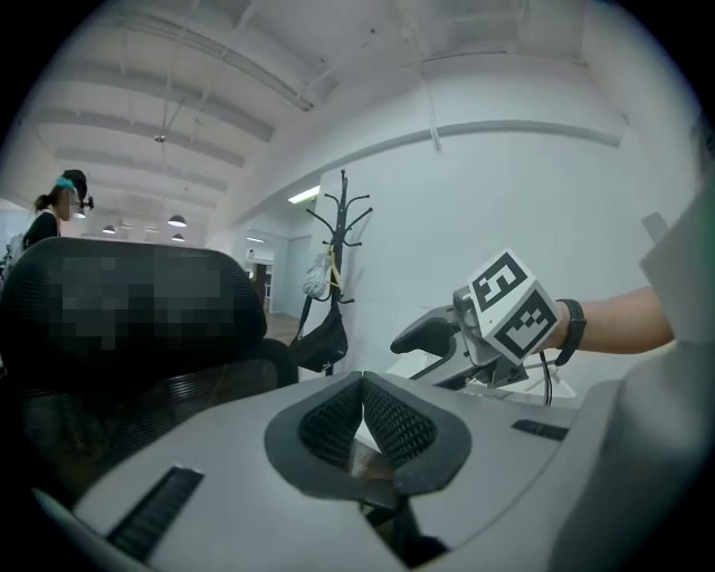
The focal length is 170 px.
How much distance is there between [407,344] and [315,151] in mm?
1898

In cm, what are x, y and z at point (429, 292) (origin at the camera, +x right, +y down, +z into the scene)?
(36.3, 3.1, 86.2)

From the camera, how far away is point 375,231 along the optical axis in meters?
1.045

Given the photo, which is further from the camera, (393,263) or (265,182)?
(265,182)

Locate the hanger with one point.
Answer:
(342,240)

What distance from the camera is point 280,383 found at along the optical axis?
11.77 inches

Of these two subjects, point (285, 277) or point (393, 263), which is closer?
point (393, 263)

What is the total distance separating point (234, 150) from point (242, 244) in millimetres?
2019

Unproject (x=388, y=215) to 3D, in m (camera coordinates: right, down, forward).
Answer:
(0.167, -0.444, 0.996)

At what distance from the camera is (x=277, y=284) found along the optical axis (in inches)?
160.57

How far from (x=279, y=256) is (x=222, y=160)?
2554mm

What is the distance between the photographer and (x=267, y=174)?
6.539ft

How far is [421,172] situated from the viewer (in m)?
0.874

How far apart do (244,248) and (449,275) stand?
412.5 centimetres

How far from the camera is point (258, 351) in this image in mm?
275

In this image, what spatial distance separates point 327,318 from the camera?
78.8 centimetres

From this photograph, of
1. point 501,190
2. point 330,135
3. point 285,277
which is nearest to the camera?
point 501,190

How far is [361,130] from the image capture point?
107.3 cm
